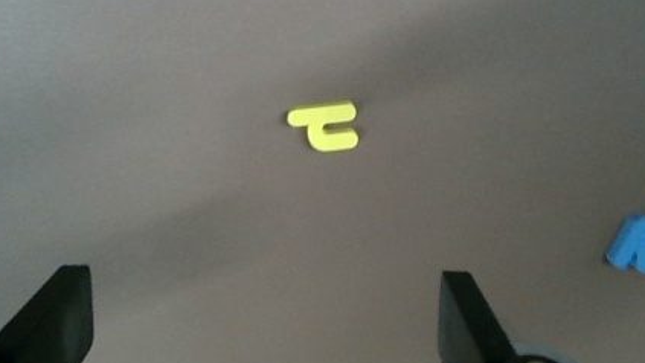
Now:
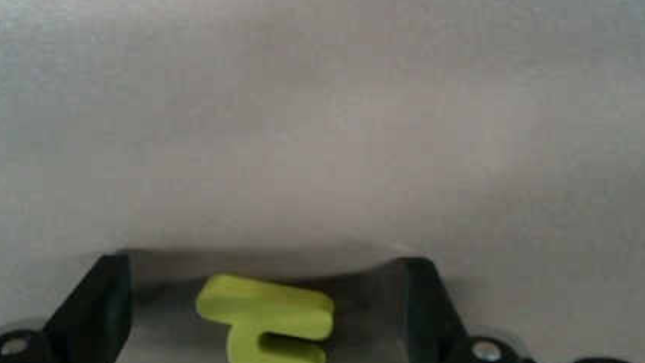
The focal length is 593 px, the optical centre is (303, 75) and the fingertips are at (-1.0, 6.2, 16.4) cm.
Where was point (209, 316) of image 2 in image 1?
[296, 123]
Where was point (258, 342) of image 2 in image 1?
[322, 130]
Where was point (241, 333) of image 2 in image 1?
[313, 127]
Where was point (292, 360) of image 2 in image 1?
[340, 135]
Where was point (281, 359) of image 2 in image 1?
[334, 135]
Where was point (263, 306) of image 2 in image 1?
[321, 114]
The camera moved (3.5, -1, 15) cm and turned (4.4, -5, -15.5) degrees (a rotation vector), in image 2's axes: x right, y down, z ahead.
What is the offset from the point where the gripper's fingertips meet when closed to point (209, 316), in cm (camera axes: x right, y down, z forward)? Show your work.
In image 1: (296, 123)
Lens distortion: small
Without the rotation = (296, 123) rotated by (-4.4, 5, 15.5) degrees = (328, 172)
Shift in y = 172 - 316 = -144 px
Pixels from centre = 172 - 75 = 97 px
Depth = (focal length × move down - pixels from centre × move ahead) / shift = (593 × (-1) - 97 × 15) / (-144) = (-593 - 1455) / (-144) = -2048 / (-144) = 14.2 cm
Right of the camera = (x - centre x) × depth / focal length = (209 - 303) × 14.2 / 593 = -2.3 cm
Down from the camera = (y - centre y) × depth / focal length = (316 - 75) × 14.2 / 593 = 5.8 cm
Offset = (right, down, depth) - fingertips = (-2.3, 5.8, 14.2) - (-1.0, 6.2, 16.4) = (-1.3, -0.4, -2.2) cm
Between the fingers? yes
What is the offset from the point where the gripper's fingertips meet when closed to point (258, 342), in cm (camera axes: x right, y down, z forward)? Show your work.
In image 1: (322, 130)
Lens distortion: small
Without the rotation = (322, 130) rotated by (-4.4, 5, 15.5) degrees = (352, 186)
Shift in y = 186 - 342 = -156 px
Pixels from centre = 186 - 75 = 111 px
Depth = (focal length × move down - pixels from centre × move ahead) / shift = (593 × (-1) - 111 × 15) / (-156) = (-593 - 1665) / (-156) = -2258 / (-156) = 14.5 cm
Right of the camera = (x - centre x) × depth / focal length = (258 - 303) × 14.5 / 593 = -1.1 cm
Down from the camera = (y - centre y) × depth / focal length = (342 - 75) × 14.5 / 593 = 6.5 cm
Offset = (right, down, depth) - fingertips = (-1.1, 6.5, 14.5) - (-1.0, 6.2, 16.4) = (-0.1, 0.3, -1.9) cm
Between the fingers? yes
